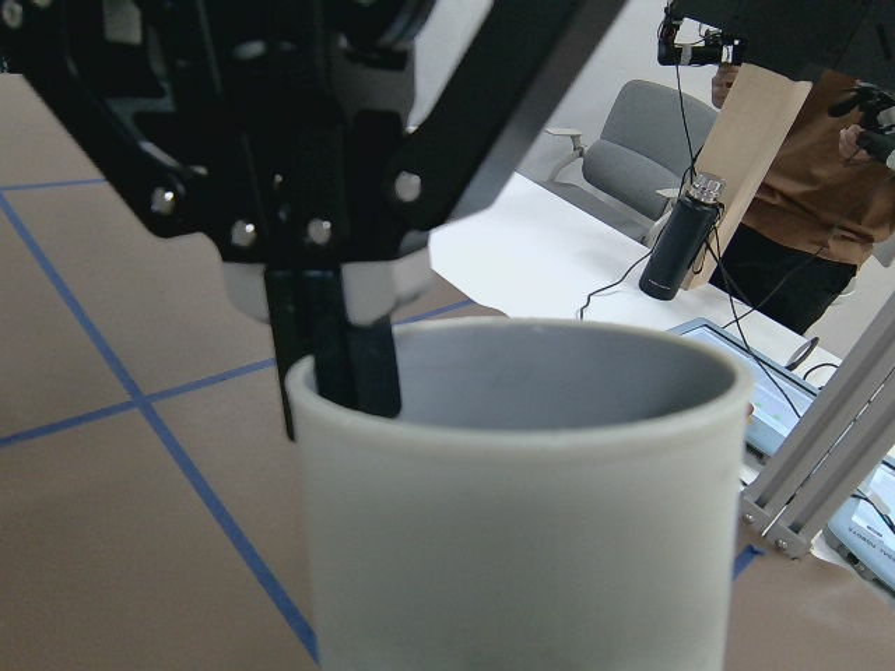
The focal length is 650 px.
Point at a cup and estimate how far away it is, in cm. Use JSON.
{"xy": [539, 516], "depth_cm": 10.5}
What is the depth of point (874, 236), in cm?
141.1
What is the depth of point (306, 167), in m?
0.130
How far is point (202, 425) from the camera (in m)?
0.525
